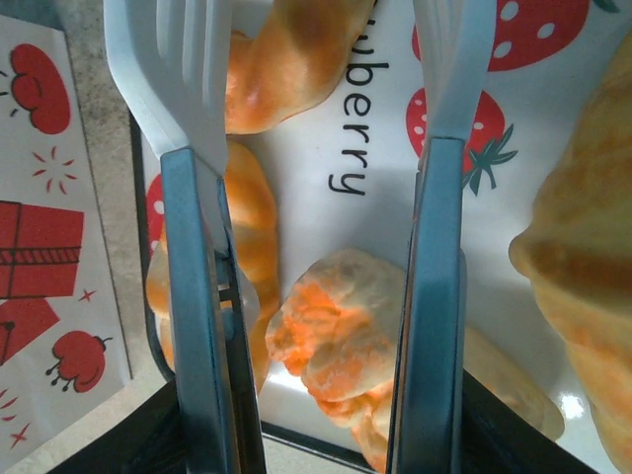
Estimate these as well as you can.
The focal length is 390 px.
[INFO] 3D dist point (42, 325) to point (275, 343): 13.8 cm
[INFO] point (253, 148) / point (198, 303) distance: 11.6 cm
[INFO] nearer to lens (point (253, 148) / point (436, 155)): point (436, 155)
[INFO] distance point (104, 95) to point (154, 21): 15.4 cm
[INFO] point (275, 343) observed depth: 14.5 cm
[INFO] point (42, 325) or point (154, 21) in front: point (154, 21)
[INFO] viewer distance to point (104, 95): 20.2 cm
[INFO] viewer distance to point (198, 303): 6.7 cm
